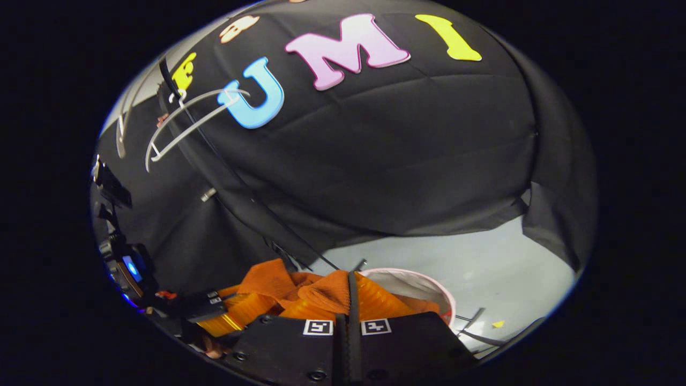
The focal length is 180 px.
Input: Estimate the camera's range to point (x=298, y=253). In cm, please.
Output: About 112.7 cm
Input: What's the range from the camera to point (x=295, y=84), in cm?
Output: About 46.7 cm
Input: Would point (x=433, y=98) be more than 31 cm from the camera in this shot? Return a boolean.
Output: True
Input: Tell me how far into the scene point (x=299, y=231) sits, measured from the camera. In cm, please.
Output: About 102.0 cm
